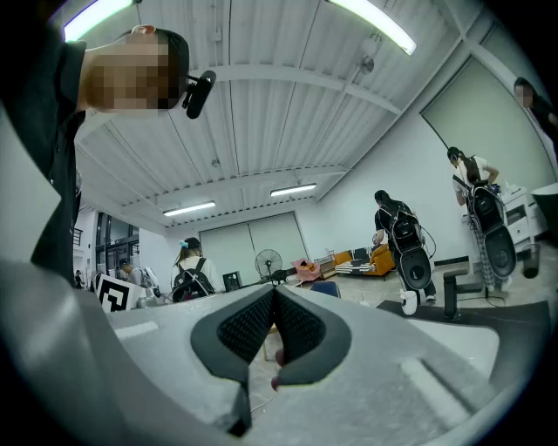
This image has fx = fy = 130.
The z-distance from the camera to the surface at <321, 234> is 15 ft.
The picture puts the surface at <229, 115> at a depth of 4 ft.
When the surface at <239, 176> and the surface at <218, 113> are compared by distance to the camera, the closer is the surface at <218, 113>.
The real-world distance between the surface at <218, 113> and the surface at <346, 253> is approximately 14 ft.
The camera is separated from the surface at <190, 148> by 5 ft.
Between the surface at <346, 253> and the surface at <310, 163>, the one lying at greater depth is the surface at <346, 253>.
